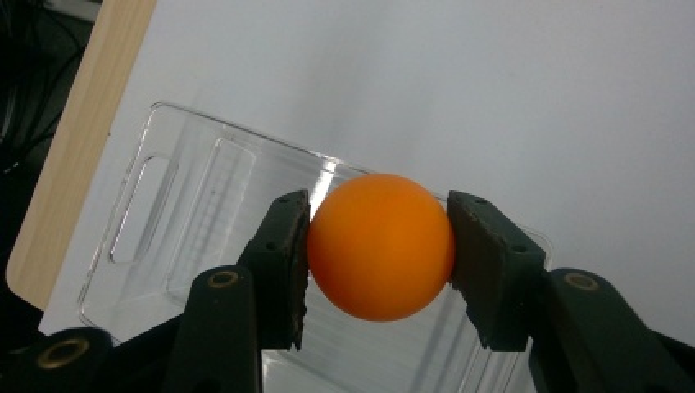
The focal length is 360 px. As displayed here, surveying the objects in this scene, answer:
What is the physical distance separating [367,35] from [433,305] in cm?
21.5

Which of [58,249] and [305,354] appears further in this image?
[58,249]

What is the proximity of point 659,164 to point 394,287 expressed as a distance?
0.248 m

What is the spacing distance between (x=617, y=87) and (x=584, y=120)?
0.096 feet

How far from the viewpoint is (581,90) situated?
0.793 feet

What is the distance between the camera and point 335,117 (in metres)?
0.286

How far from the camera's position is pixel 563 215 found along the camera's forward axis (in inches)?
9.38

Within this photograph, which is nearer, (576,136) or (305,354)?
(576,136)

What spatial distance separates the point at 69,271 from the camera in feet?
1.140

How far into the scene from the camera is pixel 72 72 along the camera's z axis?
1.227 metres

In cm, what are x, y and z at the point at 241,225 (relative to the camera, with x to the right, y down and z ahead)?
(-8.9, 2.4, 30.0)

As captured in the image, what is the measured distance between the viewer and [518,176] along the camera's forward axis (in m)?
0.248

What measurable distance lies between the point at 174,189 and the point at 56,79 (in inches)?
52.34

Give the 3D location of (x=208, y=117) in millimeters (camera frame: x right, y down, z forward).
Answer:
(-121, -69, 309)

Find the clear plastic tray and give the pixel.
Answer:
[166, 238]

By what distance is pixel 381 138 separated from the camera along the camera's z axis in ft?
0.903

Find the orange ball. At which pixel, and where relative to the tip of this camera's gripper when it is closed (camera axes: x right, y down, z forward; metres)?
(381, 246), offset (-0.003, 0.003, -0.041)

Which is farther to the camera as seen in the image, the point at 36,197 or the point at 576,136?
the point at 36,197

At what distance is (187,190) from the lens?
1.042ft
